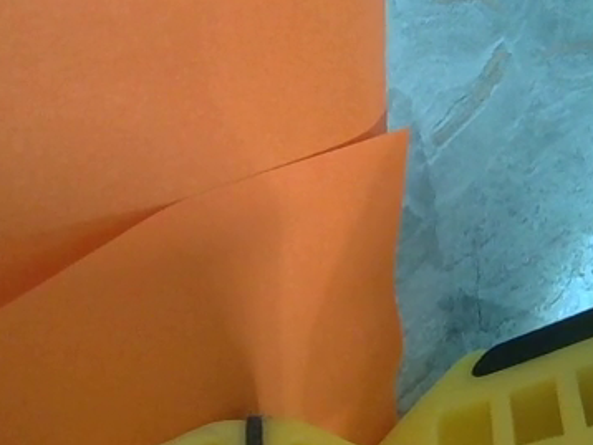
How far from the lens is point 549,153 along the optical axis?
0.139 m

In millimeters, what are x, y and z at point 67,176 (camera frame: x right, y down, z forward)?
(-24, -5, 66)

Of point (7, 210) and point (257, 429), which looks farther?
point (257, 429)

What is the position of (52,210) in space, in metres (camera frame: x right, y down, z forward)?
(-0.025, -0.001, 0.066)

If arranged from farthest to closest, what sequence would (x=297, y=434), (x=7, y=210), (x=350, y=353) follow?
(x=350, y=353) → (x=297, y=434) → (x=7, y=210)

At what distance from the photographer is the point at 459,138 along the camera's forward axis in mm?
115

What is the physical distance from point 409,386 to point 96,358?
0.068m

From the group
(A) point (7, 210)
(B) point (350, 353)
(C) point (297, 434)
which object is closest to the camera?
(A) point (7, 210)

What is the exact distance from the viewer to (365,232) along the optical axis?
0.332ft

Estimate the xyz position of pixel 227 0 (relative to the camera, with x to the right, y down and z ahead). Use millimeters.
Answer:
(-8, -26, 75)

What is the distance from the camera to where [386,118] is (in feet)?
0.328

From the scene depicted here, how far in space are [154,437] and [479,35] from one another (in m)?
0.082

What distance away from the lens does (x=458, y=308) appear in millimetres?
129

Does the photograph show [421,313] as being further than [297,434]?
Yes

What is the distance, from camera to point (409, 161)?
10.7cm

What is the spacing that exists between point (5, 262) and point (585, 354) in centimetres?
8.6

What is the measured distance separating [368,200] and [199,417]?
0.132 feet

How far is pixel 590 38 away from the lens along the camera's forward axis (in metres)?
0.140

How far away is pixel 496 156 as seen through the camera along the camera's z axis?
125mm

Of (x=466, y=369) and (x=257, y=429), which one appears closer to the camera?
(x=257, y=429)

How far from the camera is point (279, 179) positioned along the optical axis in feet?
0.283

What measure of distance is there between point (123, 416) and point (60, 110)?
0.039 m
